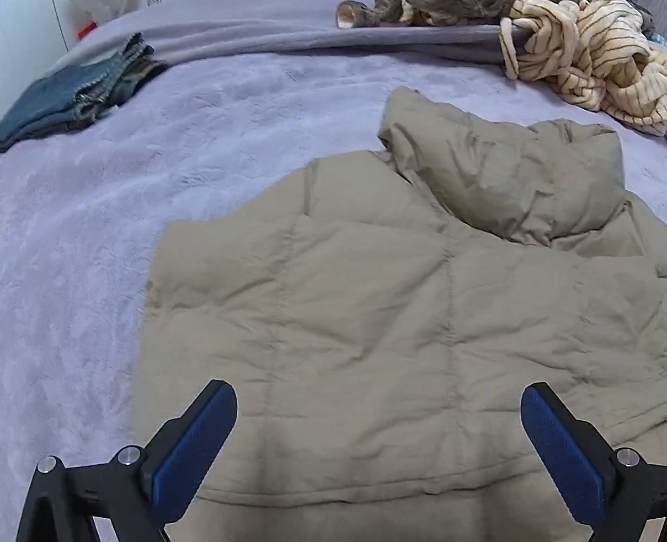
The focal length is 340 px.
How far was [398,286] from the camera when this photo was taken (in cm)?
19.0

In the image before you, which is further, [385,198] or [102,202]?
[102,202]

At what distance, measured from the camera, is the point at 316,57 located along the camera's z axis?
0.440m

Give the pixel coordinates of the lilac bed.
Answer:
[70,267]

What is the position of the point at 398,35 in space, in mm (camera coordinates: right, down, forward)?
(83, -354, 414)

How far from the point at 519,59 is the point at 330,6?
0.411 metres

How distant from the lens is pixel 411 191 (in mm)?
239

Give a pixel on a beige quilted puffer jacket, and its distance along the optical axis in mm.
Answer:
[428, 306], 185 mm

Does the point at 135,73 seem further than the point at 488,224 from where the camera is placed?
Yes

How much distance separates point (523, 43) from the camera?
37.6 centimetres

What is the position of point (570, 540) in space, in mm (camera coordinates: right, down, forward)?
(126, 151, 109)

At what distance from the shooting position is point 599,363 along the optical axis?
176 mm

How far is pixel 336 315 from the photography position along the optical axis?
0.187 metres

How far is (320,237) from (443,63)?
1.409 feet

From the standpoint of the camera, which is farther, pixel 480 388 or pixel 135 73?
pixel 135 73

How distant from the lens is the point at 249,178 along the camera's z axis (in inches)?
11.67

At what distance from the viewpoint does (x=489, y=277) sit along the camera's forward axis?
19.7 cm

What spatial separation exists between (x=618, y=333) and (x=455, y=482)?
6.62 inches

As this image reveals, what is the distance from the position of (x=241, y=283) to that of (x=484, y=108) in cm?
36.5
